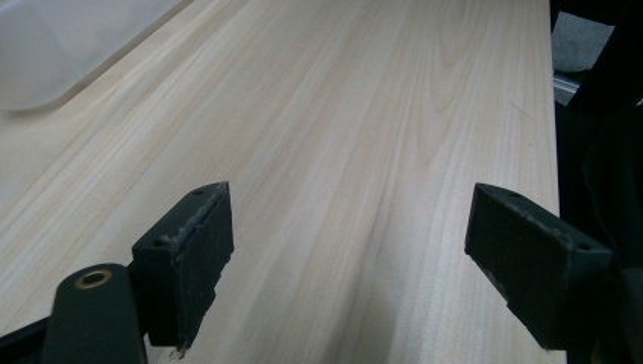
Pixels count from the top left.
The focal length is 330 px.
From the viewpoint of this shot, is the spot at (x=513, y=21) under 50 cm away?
yep
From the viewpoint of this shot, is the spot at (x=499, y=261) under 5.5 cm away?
nope
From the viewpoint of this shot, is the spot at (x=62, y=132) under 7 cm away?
nope
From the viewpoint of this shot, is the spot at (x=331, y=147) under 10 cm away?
nope
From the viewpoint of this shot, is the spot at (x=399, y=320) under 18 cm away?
yep
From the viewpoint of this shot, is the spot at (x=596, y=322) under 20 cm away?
yep
